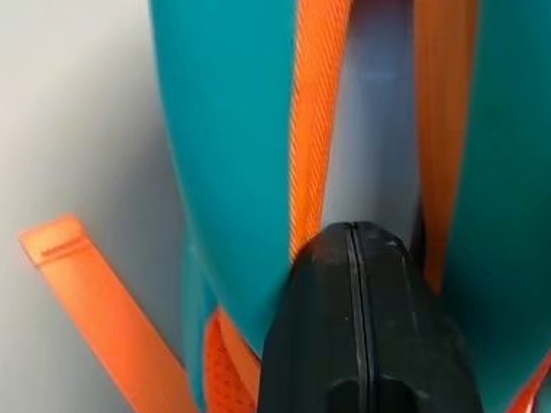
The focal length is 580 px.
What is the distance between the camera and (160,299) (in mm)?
254

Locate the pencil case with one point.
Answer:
[231, 89]

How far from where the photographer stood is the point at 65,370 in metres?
0.226

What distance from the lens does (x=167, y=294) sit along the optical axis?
256 mm

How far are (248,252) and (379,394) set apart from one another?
0.038 metres

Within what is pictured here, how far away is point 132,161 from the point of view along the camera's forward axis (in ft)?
0.981

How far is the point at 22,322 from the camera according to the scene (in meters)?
0.234

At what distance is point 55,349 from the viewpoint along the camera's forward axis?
0.230 metres

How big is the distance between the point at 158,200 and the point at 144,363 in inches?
3.41

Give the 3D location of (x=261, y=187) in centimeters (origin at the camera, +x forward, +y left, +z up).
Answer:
(9.7, 0.2, 0.3)

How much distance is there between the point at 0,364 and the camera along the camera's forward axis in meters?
0.223

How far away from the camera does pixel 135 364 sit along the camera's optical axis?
0.232m

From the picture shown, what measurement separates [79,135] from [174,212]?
6.7 centimetres

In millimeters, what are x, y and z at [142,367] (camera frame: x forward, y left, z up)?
(232, 53, -66)
